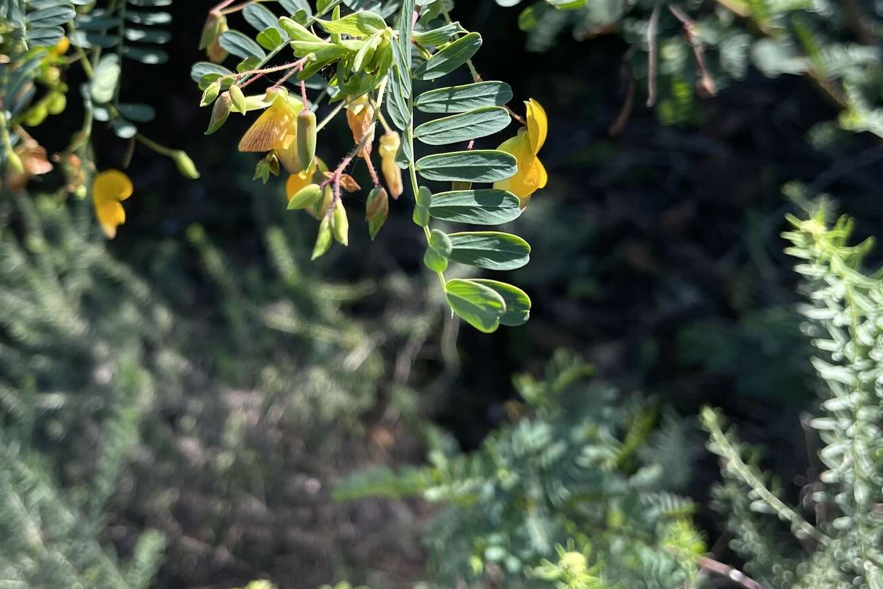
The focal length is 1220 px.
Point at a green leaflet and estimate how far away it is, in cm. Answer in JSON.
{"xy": [467, 166], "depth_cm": 20.4}
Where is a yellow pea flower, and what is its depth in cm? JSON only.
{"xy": [526, 155], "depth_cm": 22.5}
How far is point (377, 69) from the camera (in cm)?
20.1
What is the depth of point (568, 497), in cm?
35.0
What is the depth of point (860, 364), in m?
0.256
